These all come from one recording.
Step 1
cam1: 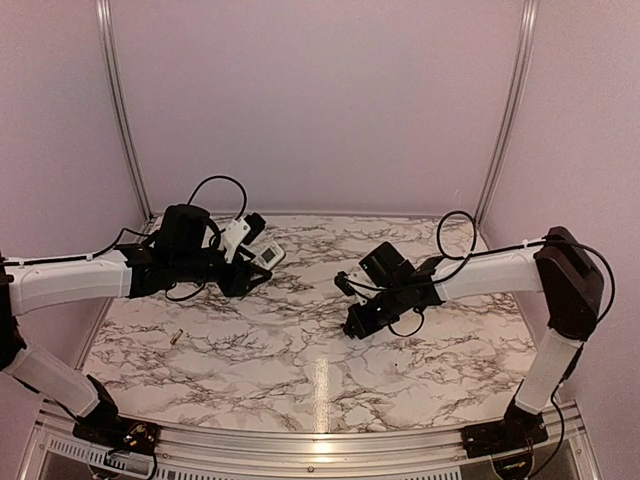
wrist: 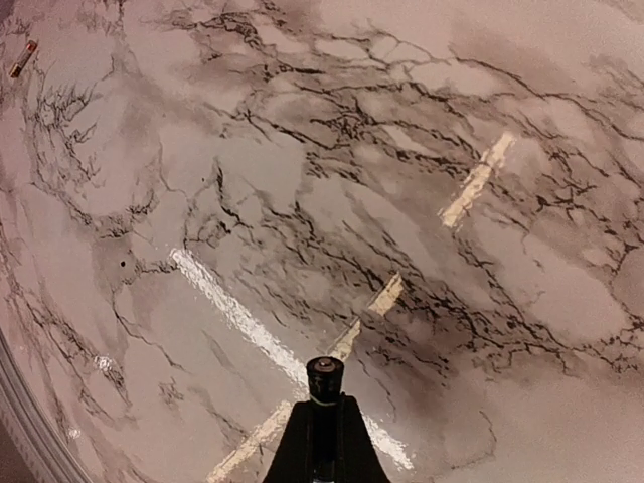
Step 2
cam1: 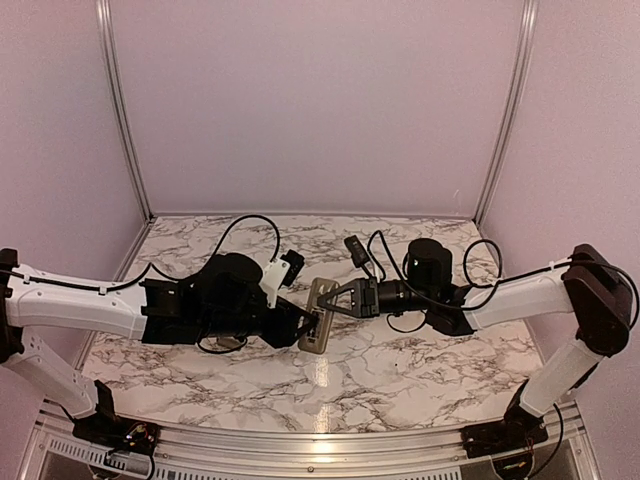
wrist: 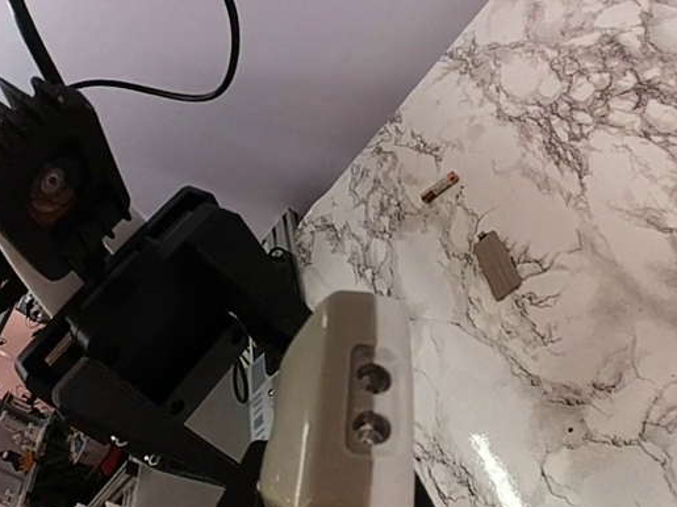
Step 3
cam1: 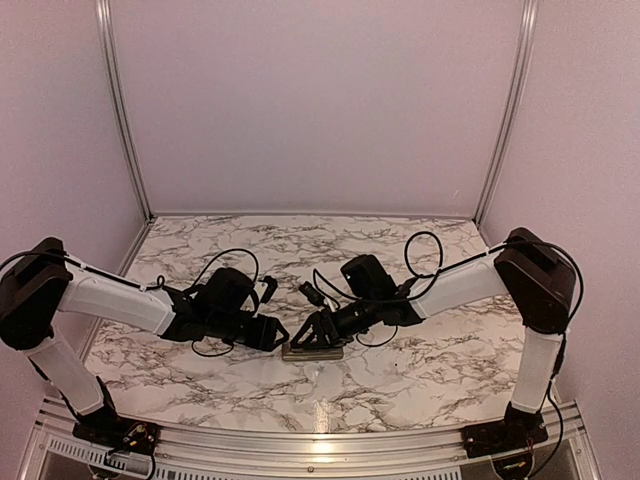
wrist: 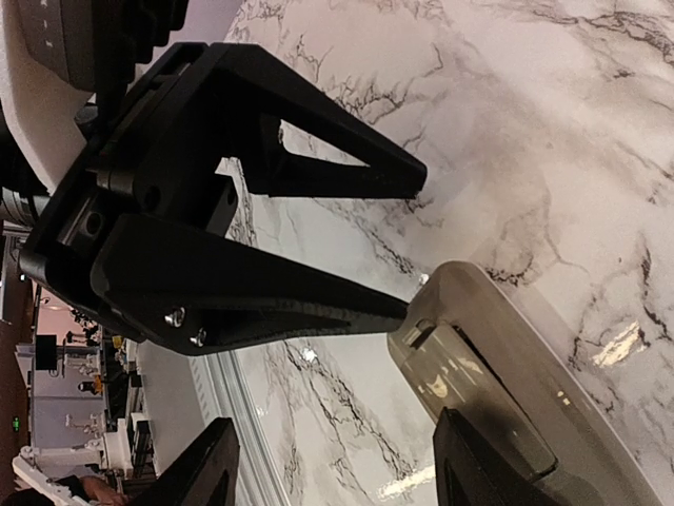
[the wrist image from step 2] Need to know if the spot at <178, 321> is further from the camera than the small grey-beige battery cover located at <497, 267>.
no
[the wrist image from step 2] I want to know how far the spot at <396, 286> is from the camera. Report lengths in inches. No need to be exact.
17 inches
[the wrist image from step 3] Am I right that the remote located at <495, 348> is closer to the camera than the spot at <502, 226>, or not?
yes
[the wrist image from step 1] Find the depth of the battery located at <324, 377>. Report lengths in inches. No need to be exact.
3 inches
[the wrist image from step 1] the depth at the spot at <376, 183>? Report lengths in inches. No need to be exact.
5 inches
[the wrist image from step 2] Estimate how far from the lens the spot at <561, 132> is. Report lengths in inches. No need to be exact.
13 inches
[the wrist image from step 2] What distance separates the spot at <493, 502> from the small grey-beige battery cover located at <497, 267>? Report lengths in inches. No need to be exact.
7 inches
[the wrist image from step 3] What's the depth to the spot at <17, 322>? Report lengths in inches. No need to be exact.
112 inches
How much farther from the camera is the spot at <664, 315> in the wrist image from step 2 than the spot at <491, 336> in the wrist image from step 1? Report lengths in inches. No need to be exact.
4 inches
